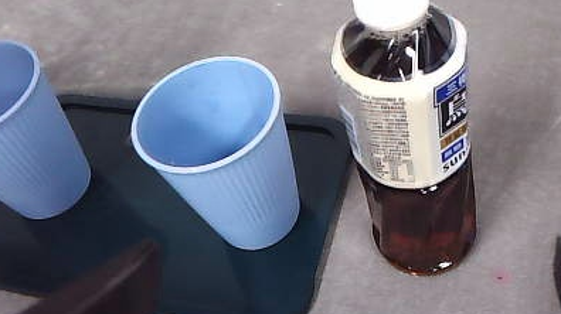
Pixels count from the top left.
Is there more horizontal room between the bottle at (397, 61) and the right edge of the photo than between it and the left edge? no
After a vertical flip (top swapped with bottom), which half of the image would the bottle at (397, 61) be in, left or right? right
